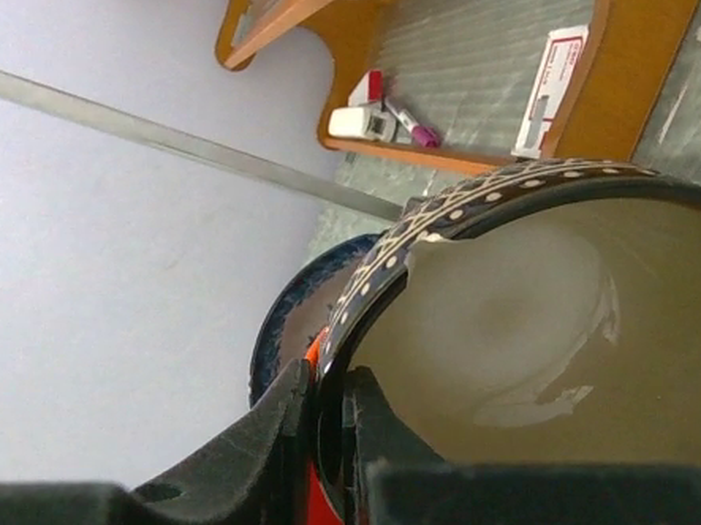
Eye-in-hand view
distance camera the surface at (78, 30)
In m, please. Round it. 0.68 m
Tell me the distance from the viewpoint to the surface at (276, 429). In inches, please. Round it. 4 in
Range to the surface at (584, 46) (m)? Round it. 0.29 m
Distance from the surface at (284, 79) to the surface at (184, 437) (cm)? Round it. 48 cm
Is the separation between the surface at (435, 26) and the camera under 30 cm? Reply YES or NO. NO
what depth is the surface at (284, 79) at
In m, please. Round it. 0.75 m
